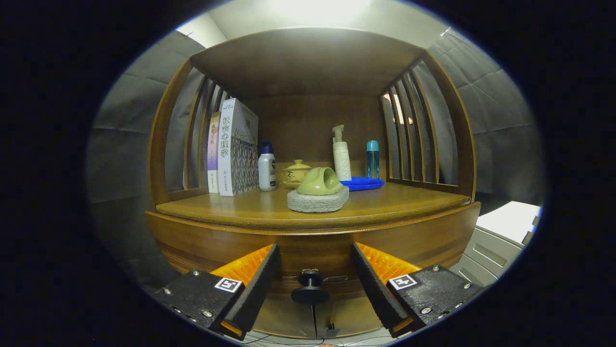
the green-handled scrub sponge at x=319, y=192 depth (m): 0.19
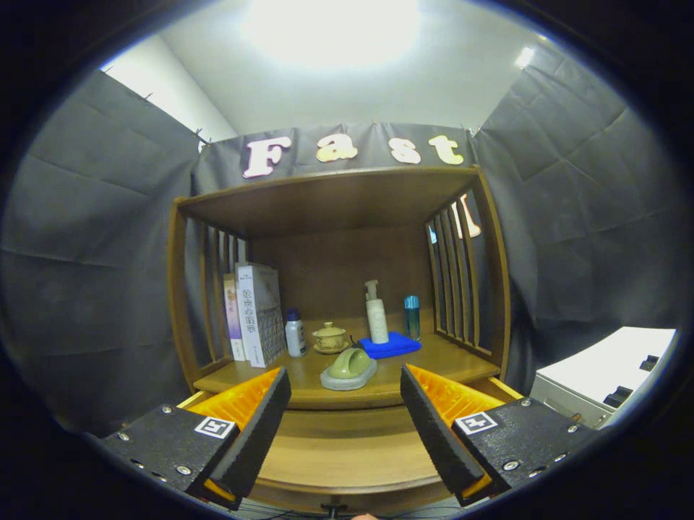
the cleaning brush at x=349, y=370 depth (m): 0.34
